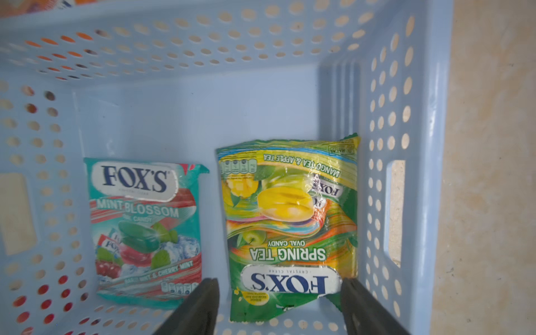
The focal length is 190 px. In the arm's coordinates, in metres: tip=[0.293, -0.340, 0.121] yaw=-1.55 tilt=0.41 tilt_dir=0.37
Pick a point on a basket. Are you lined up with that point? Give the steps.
Basket: at (162, 80)
Going straight down, the gripper lands at: (286, 230)
Gap right in the picture ≈ -0.117 m
Gap up in the picture ≈ 0.128 m
Picture right, in the arm's axes = (cos(yaw), sin(yaw)) = (cos(-1.55), sin(-1.55)) = (0.021, -1.000)
Picture up, in the arm's axes = (-sin(yaw), cos(yaw)) = (1.000, 0.021)
Move = gap right × picture right + gap up × picture up = -0.117 × (0.021, -1.000) + 0.128 × (1.000, 0.021) = (0.126, 0.120) m
New position = tip + move = (0.293, -0.340) + (0.126, 0.120) = (0.419, -0.220) m
Length of the move = √(0.126² + 0.120²) = 0.174 m
Lined up (within 0.02 m)? 0.174 ≥ 0.02, so no
